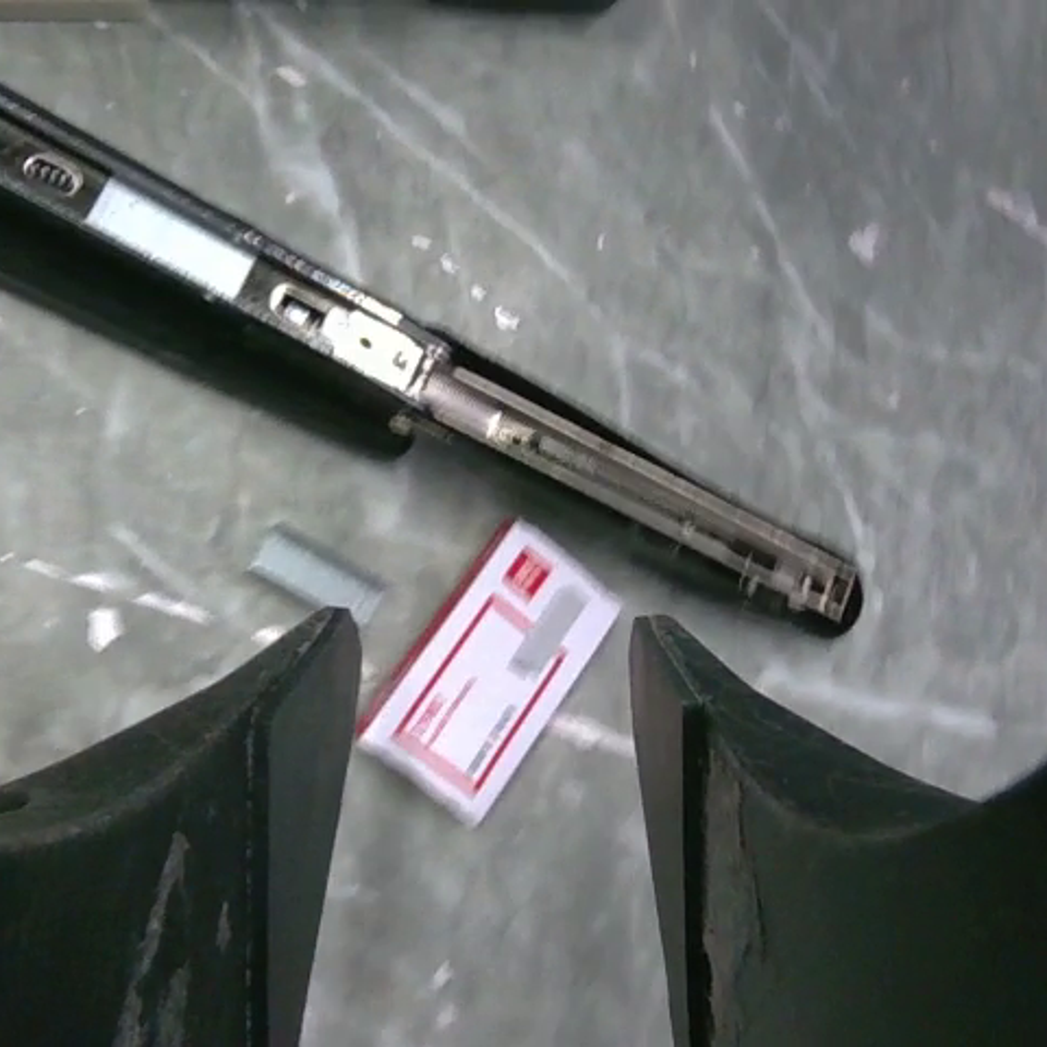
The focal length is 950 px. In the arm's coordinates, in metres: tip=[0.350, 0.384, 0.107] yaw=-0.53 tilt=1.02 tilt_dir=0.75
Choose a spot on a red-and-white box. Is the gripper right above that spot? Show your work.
Red-and-white box: at (470, 696)
Going straight down, the gripper lands at: (342, 624)
Offset right in the image ≈ 0.029 m
Offset up in the image ≈ -0.019 m
Image right, in the arm's axes = (cos(yaw), sin(yaw)) = (cos(-0.53), sin(-0.53)) = (0.863, -0.506)
Image up, in the arm's axes = (-sin(yaw), cos(yaw)) = (0.506, 0.863)
Move = offset right · image right + offset up · image up = 0.029 · (0.863, -0.506) + (-0.019) · (0.506, 0.863) = (0.015, -0.031) m
Target = tip + move = (0.350, 0.384) + (0.015, -0.031) = (0.365, 0.353) m
Length of the move = √(0.015² + (-0.031)²) = 0.034 m
Lined up (within 0.02 m)? 0.034 ≥ 0.02, so no
